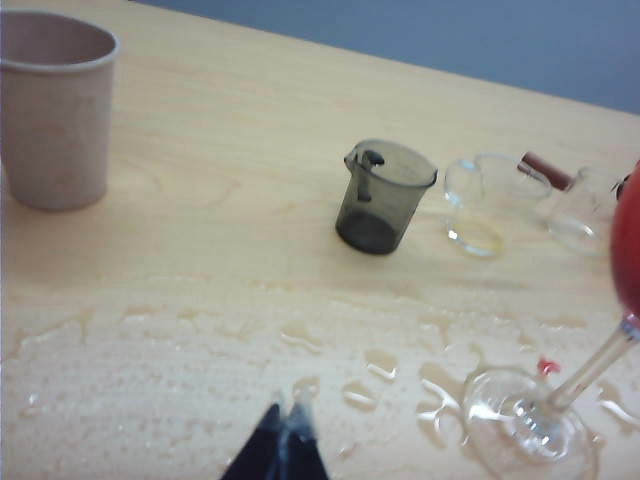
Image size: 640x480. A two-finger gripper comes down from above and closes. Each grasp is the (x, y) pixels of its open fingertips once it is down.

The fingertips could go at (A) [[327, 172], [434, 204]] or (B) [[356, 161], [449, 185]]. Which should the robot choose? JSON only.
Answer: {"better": "A", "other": "slips"}

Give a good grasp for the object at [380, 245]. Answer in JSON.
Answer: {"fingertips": [[325, 176], [434, 219]]}

